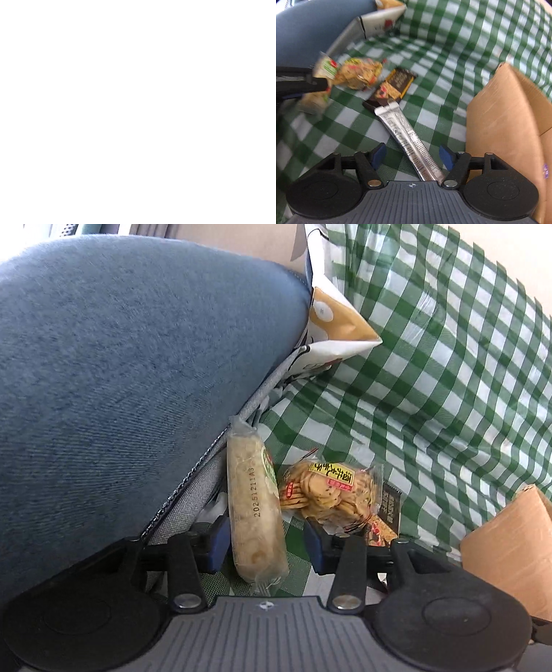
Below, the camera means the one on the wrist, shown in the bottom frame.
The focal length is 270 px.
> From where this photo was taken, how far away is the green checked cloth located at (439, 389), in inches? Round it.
Its depth is about 15 in.
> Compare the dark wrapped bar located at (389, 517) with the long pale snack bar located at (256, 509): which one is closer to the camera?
It looks like the long pale snack bar is nearer.
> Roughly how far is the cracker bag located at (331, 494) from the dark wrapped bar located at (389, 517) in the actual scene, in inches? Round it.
Roughly 3 in.
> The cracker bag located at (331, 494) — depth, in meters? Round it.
The depth is 0.20 m.
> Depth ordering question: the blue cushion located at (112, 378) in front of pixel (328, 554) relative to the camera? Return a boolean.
true
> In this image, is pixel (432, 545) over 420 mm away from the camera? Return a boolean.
false
